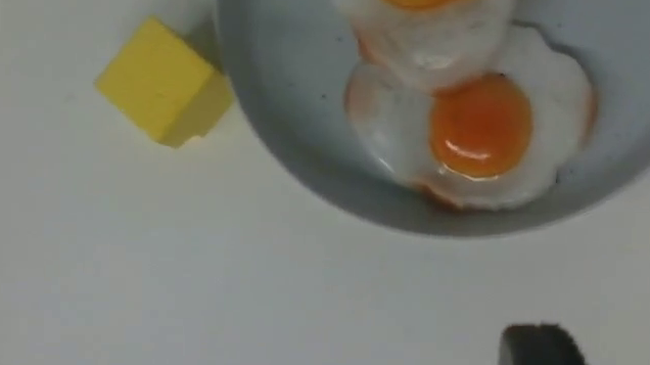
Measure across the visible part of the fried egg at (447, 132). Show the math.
True span ≈ 8.5 cm
Opposite edges: (367, 152), (595, 97)
Span in pixels = √((595 - 367)² + (152 - 97)²) = 235 px
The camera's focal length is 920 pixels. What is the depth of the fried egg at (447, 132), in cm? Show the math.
Distance = focal length · true span / span in pixels = 920 · 8.5 / 235 = 33.3 cm
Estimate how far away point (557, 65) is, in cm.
33.9
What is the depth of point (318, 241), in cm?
36.1
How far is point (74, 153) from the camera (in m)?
0.39
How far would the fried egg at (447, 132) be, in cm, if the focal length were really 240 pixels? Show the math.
Distance = focal length · true span / span in pixels = 240 · 8.5 / 235 = 8.7 cm
